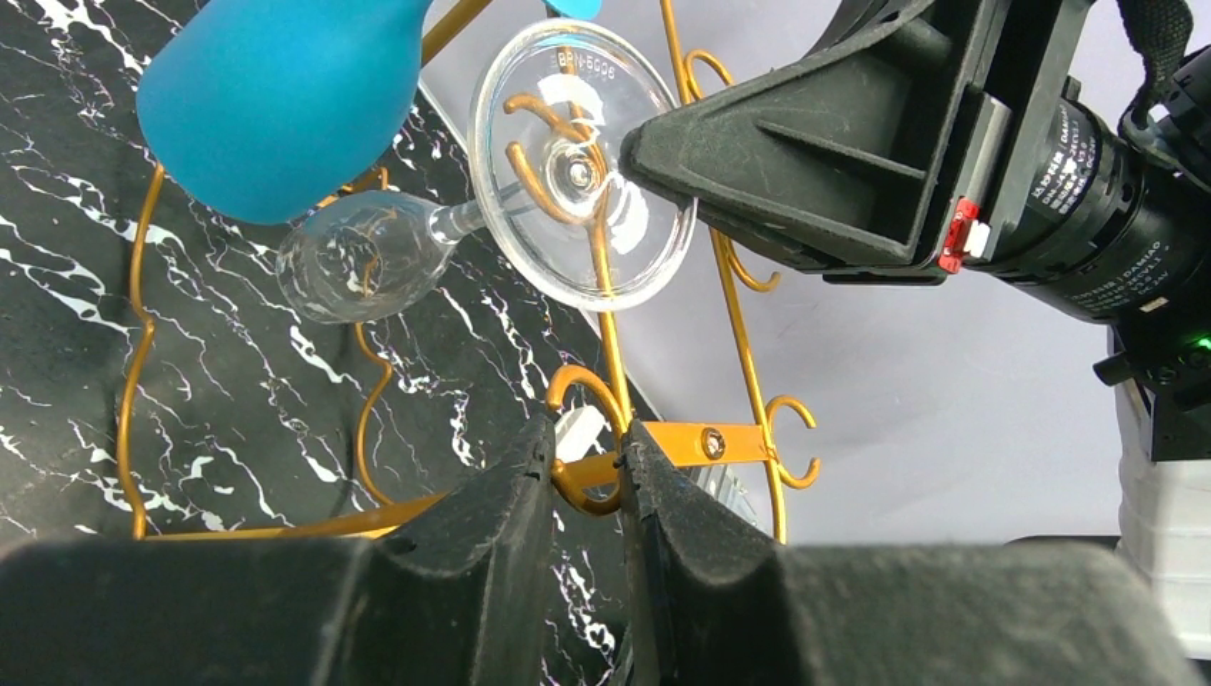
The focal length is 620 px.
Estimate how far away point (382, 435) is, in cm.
47.5
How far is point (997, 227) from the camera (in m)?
0.16
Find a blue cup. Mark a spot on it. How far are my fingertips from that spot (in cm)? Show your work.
Where the fingertips would meet: pixel (584, 422), depth ≈ 14.9 cm
Blue cup: pixel (279, 85), depth ≈ 21.3 cm
Ahead = object depth - fingertip depth = 21.3 - 14.9 = 6.4 cm
Right of the fingertips ≈ -10.8 cm
Down from the fingertips ≈ -11.0 cm
Distance = sqrt(ahead^2 + right^2 + down^2) = sqrt(6.4^2 + (-10.8)^2 + (-11.0)^2) = 16.7 cm
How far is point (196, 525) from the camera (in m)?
0.36
